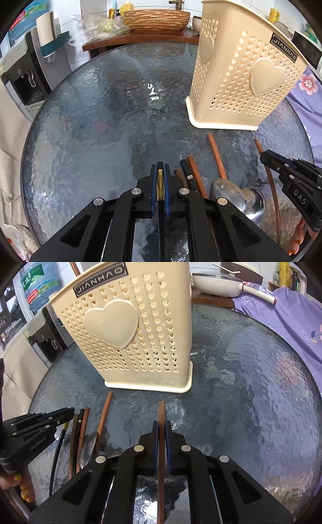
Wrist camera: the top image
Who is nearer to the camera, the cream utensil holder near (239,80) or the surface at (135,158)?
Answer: the cream utensil holder near (239,80)
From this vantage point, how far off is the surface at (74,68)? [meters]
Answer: 0.58 meters
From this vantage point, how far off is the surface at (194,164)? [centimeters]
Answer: 13 centimeters
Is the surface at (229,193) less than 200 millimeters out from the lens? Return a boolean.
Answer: true
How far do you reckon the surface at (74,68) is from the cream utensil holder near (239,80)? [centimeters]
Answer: 90 centimeters
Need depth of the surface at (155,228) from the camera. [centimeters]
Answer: 10 centimeters
